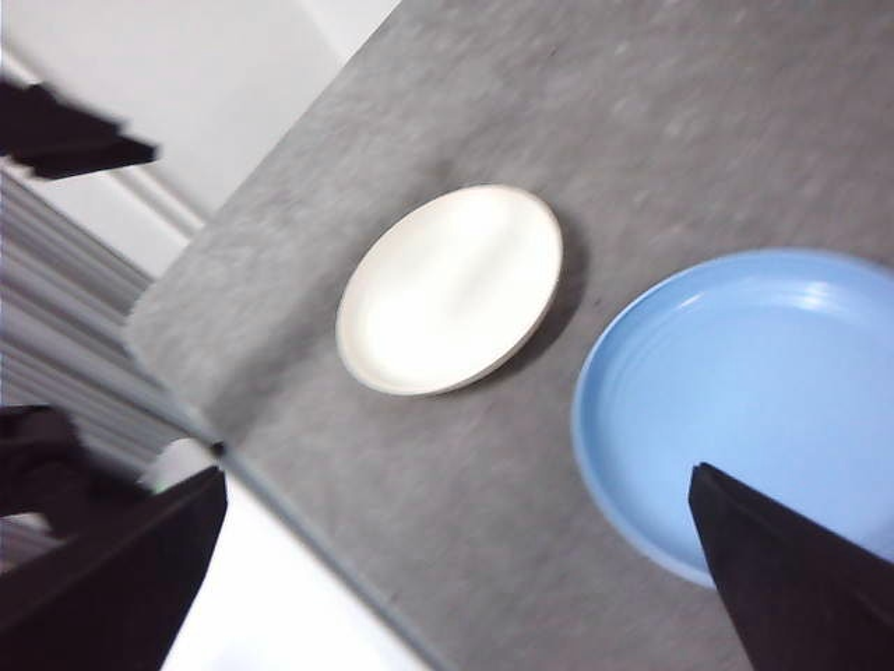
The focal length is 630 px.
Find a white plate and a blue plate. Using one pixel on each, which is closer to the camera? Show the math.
White plate: at (450, 287), depth ≈ 52.5 cm
Blue plate: at (755, 406), depth ≈ 35.5 cm
Compare the depths: 35.5 < 52.5
Answer: blue plate
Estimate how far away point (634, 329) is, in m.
0.401
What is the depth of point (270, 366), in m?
0.592
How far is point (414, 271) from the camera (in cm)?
55.5
